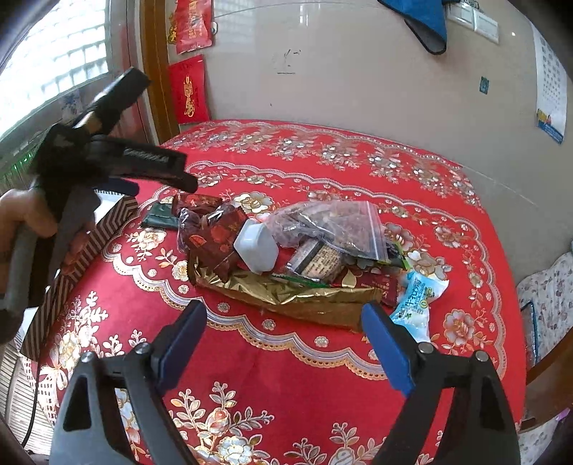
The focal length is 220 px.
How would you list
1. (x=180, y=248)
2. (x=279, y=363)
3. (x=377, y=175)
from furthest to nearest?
(x=377, y=175)
(x=180, y=248)
(x=279, y=363)

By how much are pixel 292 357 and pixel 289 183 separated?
261mm

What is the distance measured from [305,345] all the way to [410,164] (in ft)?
1.465

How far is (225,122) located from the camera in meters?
0.612

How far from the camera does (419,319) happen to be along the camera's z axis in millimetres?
161

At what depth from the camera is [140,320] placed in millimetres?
183

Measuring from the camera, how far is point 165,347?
69 millimetres

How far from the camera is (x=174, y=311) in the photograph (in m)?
0.195

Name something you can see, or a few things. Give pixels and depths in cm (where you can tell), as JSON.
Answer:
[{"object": "red tablecloth", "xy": [304, 365], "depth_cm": 16.2}, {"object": "calendar", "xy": [550, 90]}, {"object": "blue cloth", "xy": [426, 21]}]

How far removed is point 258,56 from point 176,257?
60.1 cm

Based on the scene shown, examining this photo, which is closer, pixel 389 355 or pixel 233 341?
pixel 389 355

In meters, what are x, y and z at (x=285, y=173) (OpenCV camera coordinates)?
(0.002, -0.117, 0.367)

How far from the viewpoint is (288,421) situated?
129 millimetres

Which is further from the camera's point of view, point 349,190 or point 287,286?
point 349,190

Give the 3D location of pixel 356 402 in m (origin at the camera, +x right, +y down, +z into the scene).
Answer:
(0.059, 0.130, 0.136)

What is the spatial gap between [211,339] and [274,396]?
0.075m

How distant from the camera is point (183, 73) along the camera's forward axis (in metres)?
0.548

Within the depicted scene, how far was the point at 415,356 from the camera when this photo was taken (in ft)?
0.206
